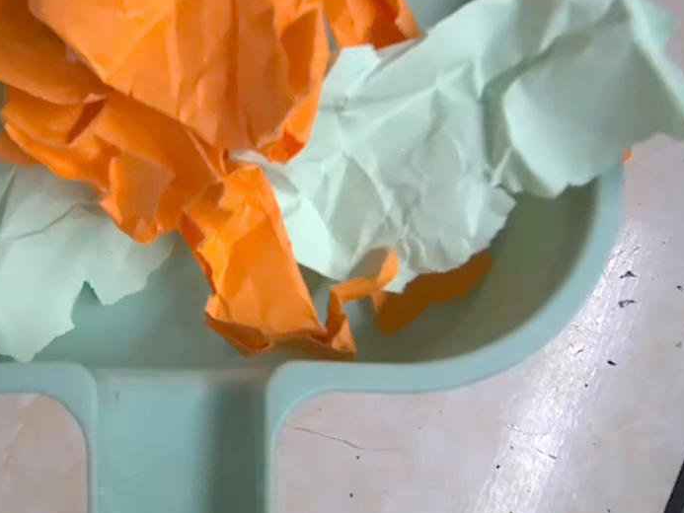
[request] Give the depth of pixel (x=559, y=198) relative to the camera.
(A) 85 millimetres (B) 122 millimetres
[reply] (B) 122 millimetres
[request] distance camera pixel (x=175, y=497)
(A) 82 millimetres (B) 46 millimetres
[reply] (A) 82 millimetres
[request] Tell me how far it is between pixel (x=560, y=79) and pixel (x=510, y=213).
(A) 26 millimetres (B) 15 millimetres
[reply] (A) 26 millimetres
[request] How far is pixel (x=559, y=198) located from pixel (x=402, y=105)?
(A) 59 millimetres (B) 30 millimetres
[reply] (B) 30 millimetres
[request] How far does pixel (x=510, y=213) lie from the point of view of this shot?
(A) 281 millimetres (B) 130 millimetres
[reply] (B) 130 millimetres
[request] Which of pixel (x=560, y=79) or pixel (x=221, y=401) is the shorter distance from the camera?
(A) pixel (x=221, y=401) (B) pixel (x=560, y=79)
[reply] (A) pixel (x=221, y=401)
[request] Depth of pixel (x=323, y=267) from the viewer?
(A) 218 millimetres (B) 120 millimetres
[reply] (B) 120 millimetres
